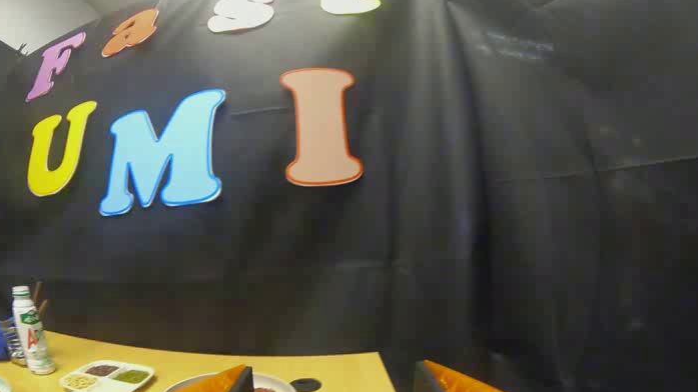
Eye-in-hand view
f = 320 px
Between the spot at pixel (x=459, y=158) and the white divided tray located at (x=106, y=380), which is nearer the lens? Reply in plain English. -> The white divided tray located at (x=106, y=380).
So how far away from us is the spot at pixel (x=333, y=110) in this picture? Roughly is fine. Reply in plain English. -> Its depth is about 0.64 m.
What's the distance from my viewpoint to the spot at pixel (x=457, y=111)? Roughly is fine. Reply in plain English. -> Roughly 0.58 m.
